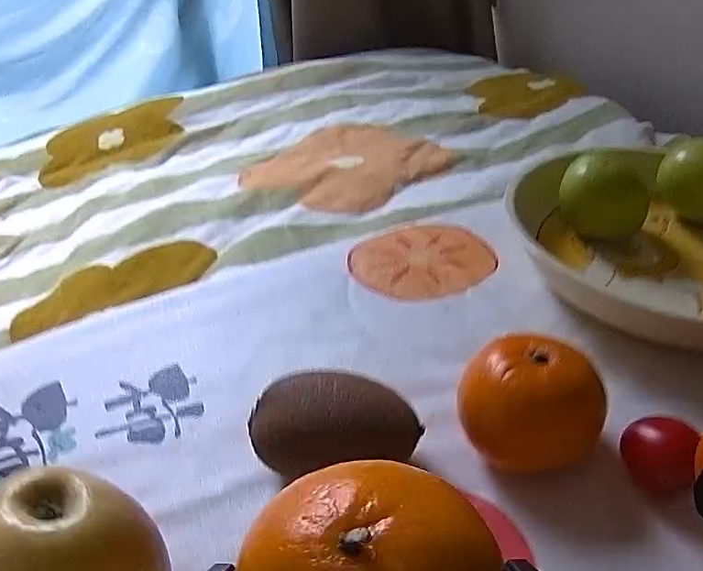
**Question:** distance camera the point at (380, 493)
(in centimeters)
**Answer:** ~13 cm

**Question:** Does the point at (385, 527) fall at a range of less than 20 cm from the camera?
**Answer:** yes

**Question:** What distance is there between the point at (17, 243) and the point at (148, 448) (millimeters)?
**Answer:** ~772 mm

